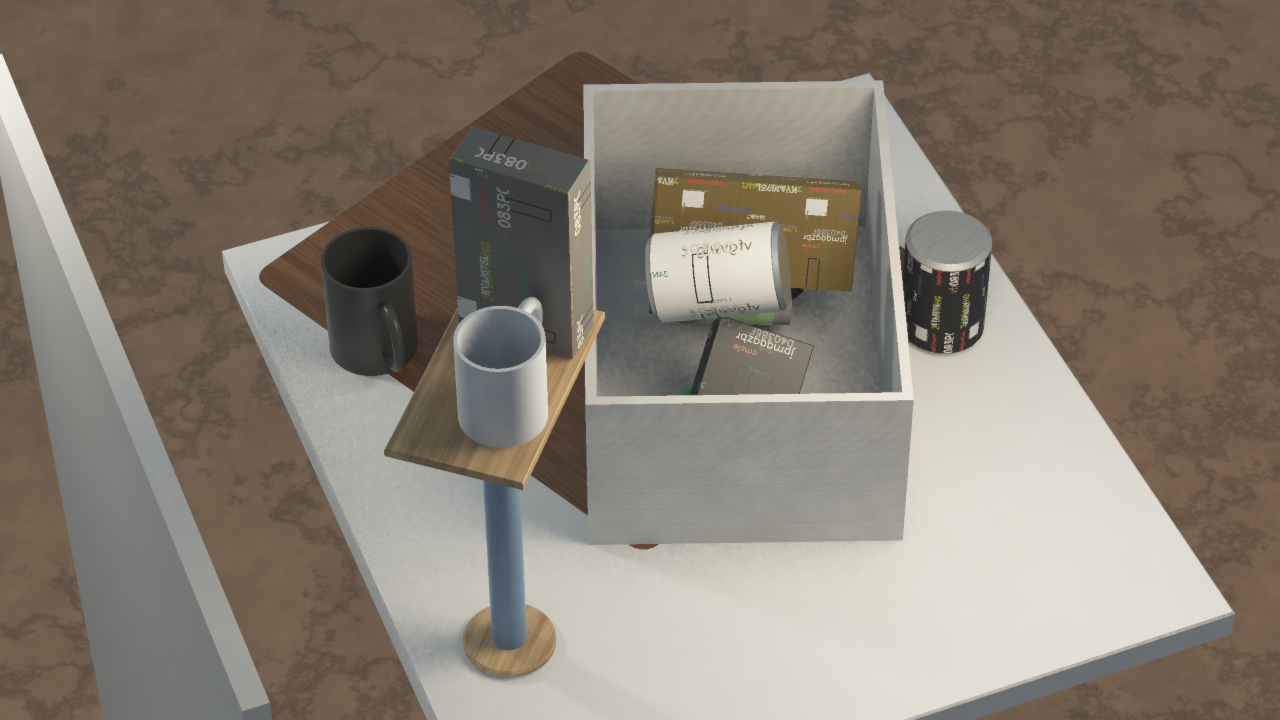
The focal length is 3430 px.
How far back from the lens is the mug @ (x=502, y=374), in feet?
about 8.0 feet

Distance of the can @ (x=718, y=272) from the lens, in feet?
about 9.2 feet

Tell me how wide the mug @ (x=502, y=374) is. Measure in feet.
about 0.2 feet

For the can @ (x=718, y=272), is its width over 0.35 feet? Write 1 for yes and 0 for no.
0

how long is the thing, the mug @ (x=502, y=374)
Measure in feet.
about 0.3 feet

